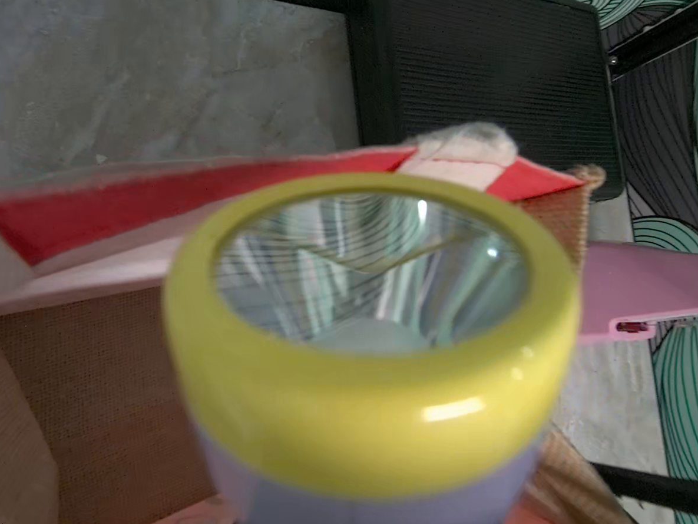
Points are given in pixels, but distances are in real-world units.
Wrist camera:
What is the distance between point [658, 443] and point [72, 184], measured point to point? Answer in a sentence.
My estimate is 27.6 inches.
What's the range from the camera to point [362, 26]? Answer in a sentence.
It's roughly 13.8 inches from the lens.
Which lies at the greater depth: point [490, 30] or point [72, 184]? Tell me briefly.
Probably point [490, 30].
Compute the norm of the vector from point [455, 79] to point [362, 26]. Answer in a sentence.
I get 3.7 inches.
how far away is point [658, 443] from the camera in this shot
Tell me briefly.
20.8 inches.
